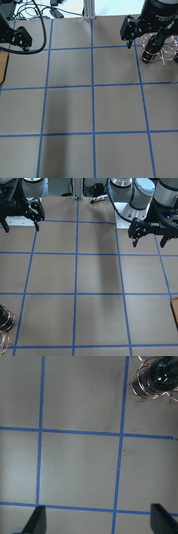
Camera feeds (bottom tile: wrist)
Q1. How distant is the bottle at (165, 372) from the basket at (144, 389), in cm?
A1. 7.2cm

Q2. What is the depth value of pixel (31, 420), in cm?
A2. 51.2cm

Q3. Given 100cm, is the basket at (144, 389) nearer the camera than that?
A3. yes

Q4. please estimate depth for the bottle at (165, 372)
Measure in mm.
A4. 323mm

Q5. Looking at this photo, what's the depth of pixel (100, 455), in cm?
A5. 52.2cm

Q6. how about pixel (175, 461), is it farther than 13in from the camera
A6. yes

